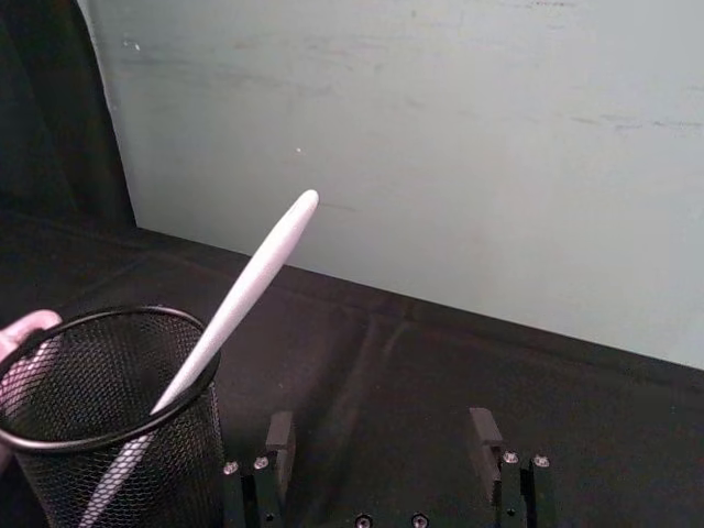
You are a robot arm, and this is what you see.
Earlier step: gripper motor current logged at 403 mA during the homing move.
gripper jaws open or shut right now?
Open
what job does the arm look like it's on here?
Probably putting items in or taking them out of a mesh holder
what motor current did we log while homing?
403 mA
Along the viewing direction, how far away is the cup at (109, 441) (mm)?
156
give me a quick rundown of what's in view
A black mesh holder with a slim white stick-like item leaning in it and a pink item at the left edge, on black cloth in front of a grey panel, with two dark gripper jaws at the bottom.
